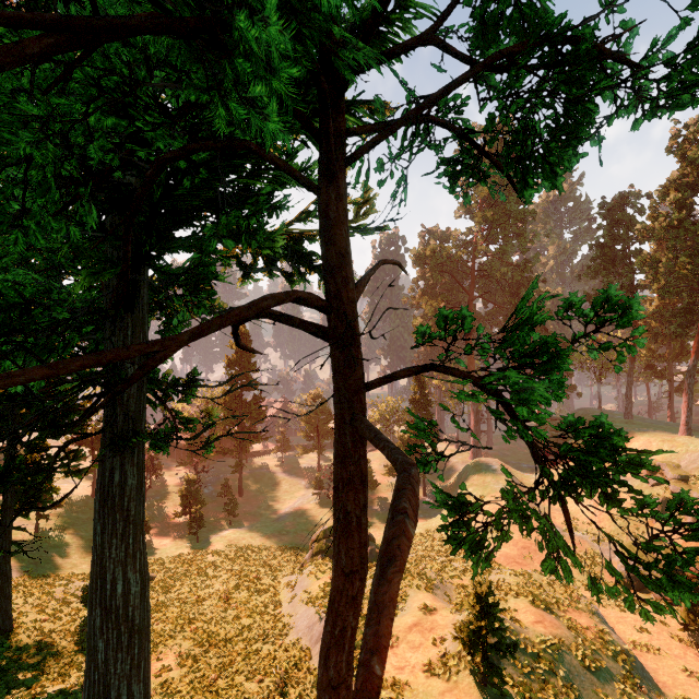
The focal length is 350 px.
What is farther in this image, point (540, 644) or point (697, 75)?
point (540, 644)

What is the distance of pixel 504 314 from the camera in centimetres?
6200

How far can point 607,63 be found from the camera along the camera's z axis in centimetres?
487

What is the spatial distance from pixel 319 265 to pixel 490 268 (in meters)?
48.3

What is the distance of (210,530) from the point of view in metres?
39.7

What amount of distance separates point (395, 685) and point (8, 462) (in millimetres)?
19908

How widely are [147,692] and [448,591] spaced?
14.0m

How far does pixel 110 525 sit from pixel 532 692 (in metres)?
15.6

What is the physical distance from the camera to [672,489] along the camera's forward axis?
2752 cm

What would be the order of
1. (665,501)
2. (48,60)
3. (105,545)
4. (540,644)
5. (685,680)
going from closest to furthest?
(48,60) < (105,545) < (540,644) < (685,680) < (665,501)

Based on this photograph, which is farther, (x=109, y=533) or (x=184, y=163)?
(x=109, y=533)

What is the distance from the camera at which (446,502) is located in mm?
4965

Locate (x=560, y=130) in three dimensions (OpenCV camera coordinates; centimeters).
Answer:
(307, -318, 507)

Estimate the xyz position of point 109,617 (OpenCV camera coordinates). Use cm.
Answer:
(-735, 822, 1071)

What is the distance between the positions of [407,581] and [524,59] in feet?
70.7

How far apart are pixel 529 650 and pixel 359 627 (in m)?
6.97

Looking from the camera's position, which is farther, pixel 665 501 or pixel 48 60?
pixel 665 501

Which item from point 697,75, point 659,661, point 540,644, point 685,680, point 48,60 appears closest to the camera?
point 48,60

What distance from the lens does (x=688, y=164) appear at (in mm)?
31953

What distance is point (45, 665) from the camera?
1681cm

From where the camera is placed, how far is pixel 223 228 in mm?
4523

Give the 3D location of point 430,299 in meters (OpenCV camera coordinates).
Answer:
(13.98, -8.54, 60.03)

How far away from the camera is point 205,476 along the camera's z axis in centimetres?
5494
